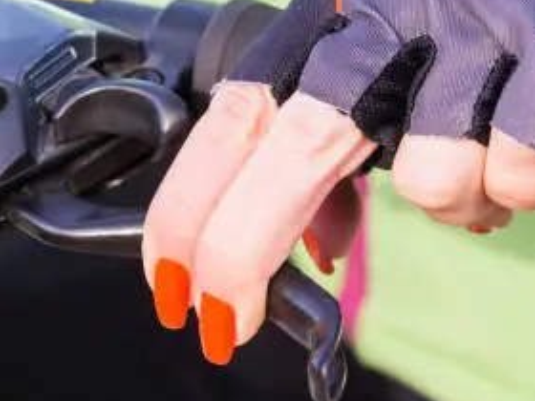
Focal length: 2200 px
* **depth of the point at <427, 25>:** 60.2 cm.
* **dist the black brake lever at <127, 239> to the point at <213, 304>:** 3.6 cm.
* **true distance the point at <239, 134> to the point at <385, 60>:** 4.5 cm.
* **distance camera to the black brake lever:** 61.4 cm.
